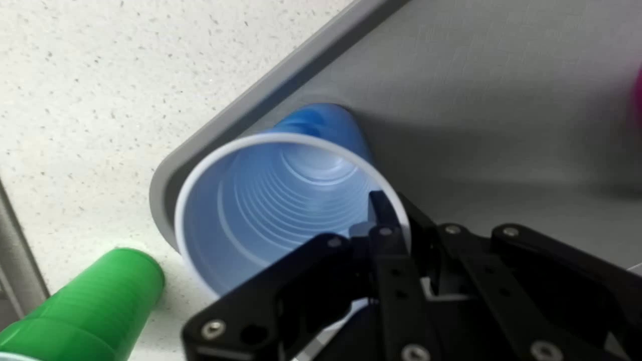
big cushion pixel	Not in frame
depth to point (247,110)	23.6 cm
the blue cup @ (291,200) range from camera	22.5 cm
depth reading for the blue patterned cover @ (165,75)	Blue patterned cover not visible
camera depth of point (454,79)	23.2 cm
